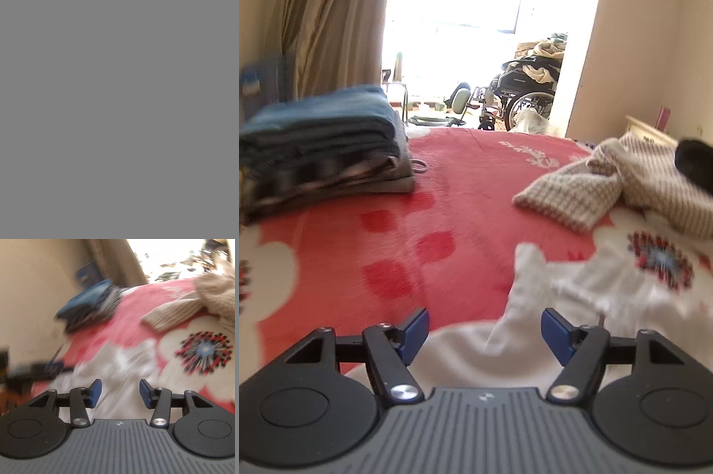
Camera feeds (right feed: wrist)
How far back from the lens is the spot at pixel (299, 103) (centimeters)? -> 34.0cm
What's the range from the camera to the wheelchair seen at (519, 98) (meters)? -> 1.942m
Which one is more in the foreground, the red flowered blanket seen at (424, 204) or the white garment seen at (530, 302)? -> the white garment
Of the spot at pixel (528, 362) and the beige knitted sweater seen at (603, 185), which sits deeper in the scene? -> the beige knitted sweater seen at (603, 185)
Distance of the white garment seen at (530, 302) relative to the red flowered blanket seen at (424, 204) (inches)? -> 7.8in
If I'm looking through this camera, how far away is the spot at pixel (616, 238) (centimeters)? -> 36.2cm
